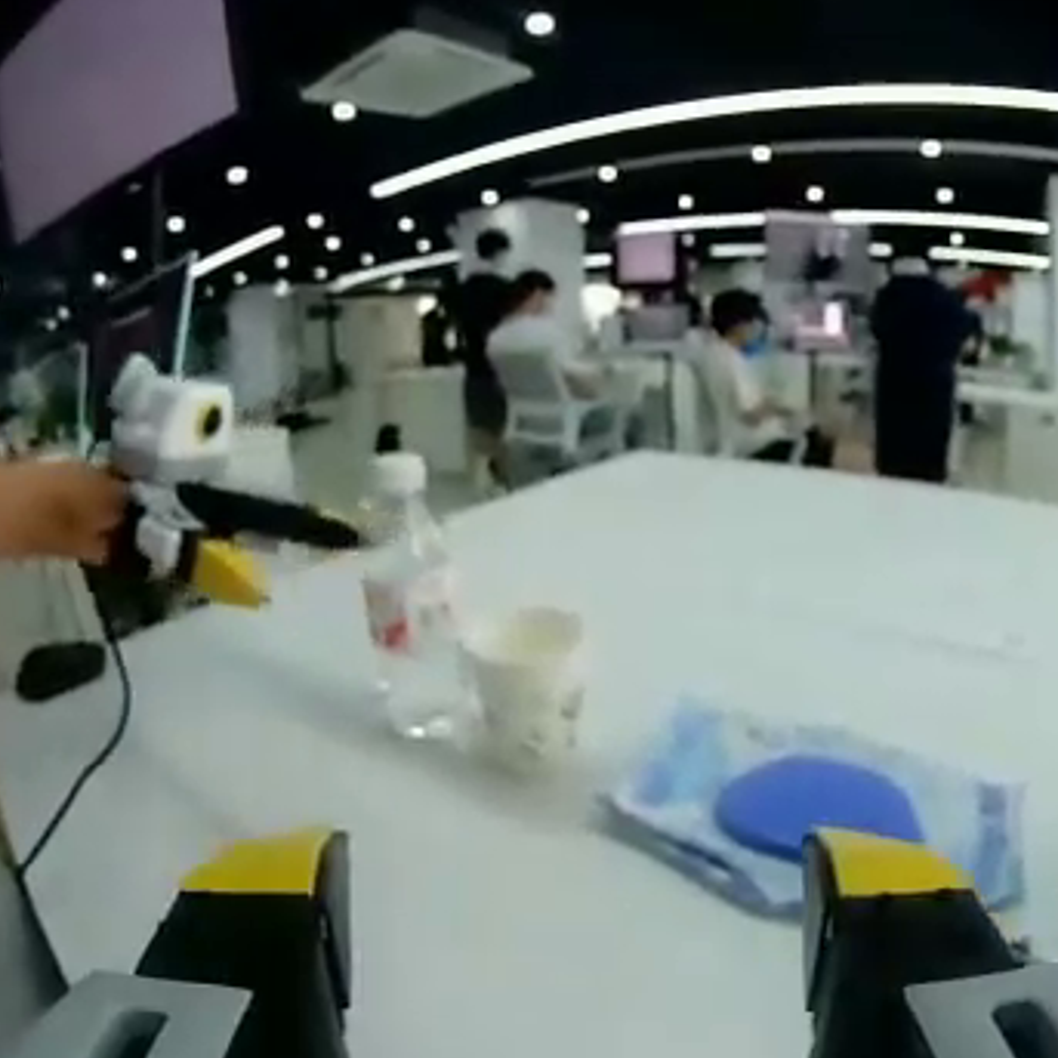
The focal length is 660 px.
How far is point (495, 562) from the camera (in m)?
0.718
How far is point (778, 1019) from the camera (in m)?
0.199
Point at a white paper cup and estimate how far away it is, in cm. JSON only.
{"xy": [532, 738], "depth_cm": 36.1}
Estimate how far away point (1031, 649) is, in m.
0.451
